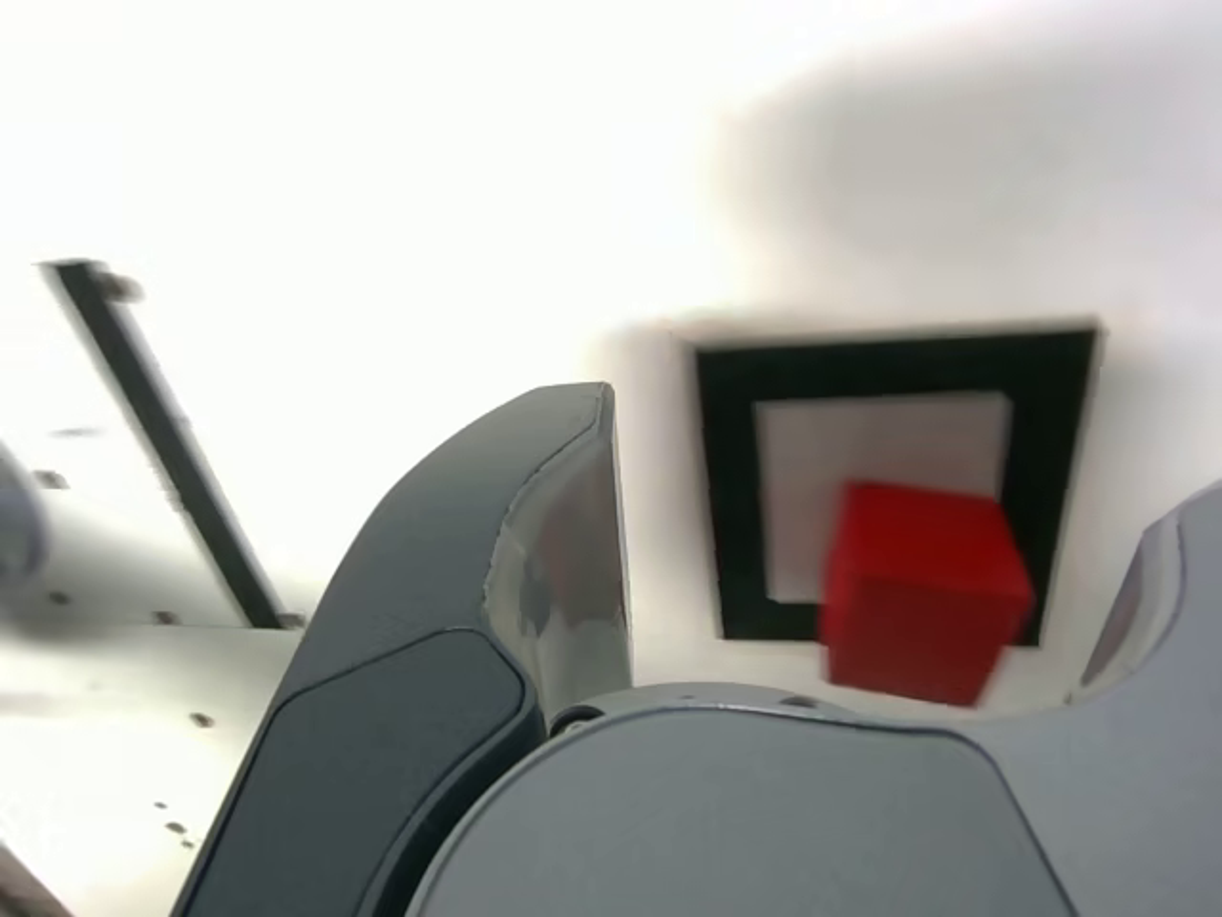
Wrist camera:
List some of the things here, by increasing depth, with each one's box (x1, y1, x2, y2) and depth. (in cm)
1. red cube: [821, 483, 1033, 705], 17.5 cm
2. black metal strip: [46, 262, 281, 629], 22.5 cm

